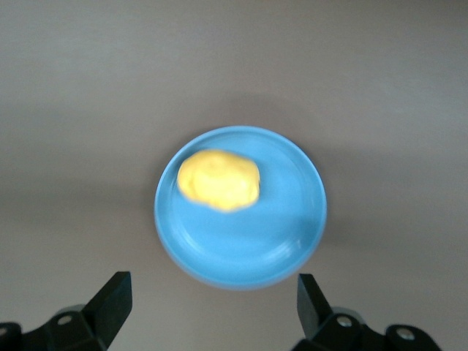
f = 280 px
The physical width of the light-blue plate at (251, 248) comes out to 20 centimetres.
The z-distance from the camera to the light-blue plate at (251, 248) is 36 centimetres.
